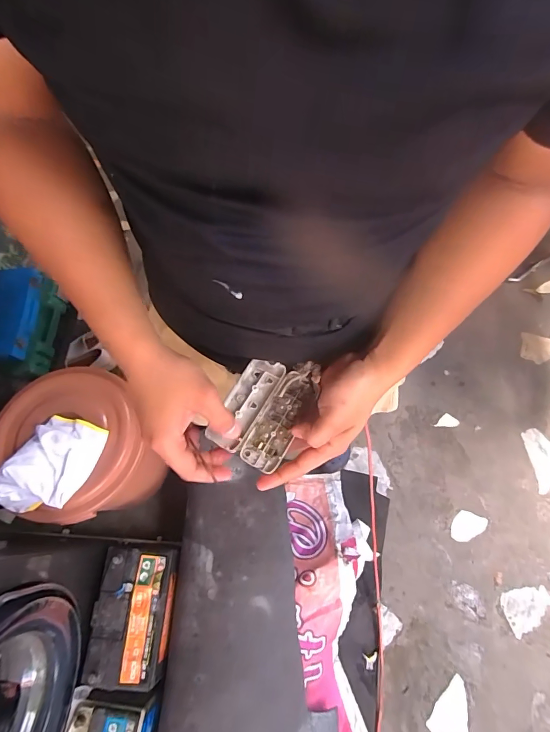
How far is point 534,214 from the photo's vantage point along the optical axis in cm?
32.9

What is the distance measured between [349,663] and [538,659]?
0.536 m

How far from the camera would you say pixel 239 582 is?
2.954ft

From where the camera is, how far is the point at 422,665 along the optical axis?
1.016 meters

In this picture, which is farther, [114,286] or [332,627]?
[332,627]

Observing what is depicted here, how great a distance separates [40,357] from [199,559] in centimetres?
78.2

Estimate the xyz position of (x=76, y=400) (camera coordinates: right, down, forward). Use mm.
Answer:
(-493, 91, 985)

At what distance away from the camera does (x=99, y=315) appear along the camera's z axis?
0.352 m

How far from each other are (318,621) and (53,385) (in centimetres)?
90.4

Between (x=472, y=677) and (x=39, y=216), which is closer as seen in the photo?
(x=39, y=216)

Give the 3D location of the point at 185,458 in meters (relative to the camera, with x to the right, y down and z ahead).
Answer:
(-0.085, 0.092, 0.373)

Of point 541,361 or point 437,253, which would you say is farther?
point 541,361

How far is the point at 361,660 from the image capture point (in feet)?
3.352

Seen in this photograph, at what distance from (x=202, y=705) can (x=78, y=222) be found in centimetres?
102.5

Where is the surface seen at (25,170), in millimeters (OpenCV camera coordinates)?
(-184, -144, 303)

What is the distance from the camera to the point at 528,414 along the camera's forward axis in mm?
1292

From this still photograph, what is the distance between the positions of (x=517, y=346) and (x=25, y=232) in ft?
5.016

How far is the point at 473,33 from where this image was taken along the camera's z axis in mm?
164

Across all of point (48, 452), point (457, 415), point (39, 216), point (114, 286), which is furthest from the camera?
point (457, 415)

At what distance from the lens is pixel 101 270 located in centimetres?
34.6

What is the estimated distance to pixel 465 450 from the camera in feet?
4.063

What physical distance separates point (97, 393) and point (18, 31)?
0.892 m

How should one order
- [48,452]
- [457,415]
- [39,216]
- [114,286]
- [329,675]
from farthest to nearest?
[457,415], [329,675], [48,452], [114,286], [39,216]
